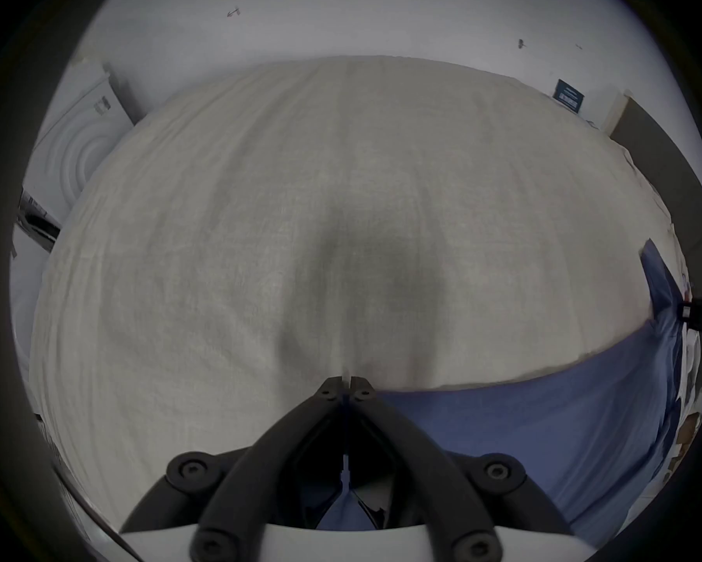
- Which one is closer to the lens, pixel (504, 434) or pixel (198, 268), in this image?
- pixel (504, 434)
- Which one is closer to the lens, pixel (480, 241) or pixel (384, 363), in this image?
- pixel (384, 363)
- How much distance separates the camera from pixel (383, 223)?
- 14.5 centimeters
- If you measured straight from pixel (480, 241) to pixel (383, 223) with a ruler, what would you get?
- 7.1 centimeters
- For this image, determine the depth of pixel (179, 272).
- 14.0 centimeters
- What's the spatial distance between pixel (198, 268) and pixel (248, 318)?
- 6.3 centimeters
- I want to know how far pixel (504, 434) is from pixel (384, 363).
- 9.2 centimeters
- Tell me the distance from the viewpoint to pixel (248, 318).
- 12.5 centimeters
